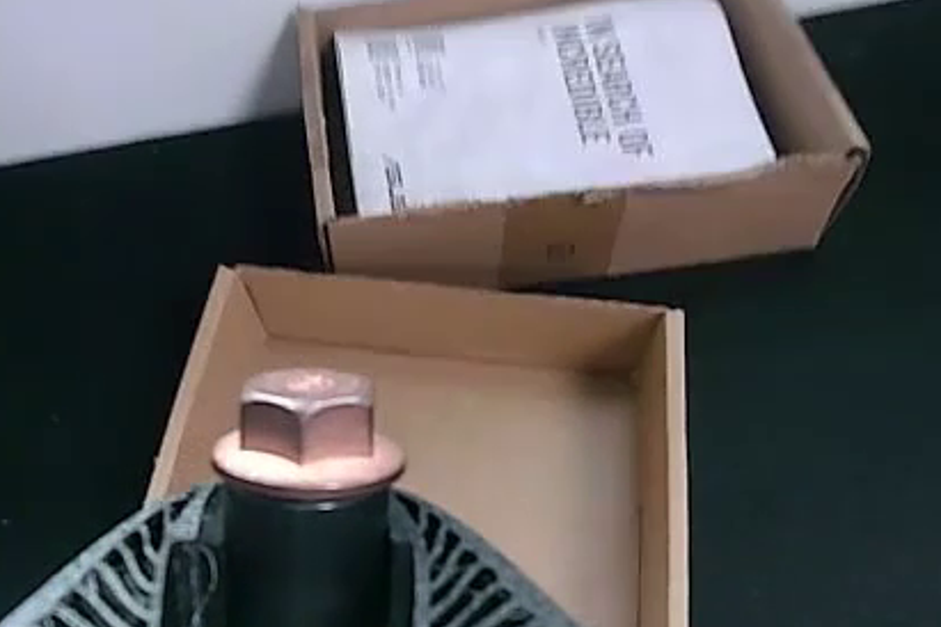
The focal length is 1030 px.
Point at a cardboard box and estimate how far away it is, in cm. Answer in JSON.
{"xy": [772, 207], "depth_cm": 36.0}
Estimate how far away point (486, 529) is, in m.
0.334
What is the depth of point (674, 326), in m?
0.325
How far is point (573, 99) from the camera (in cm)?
38.5
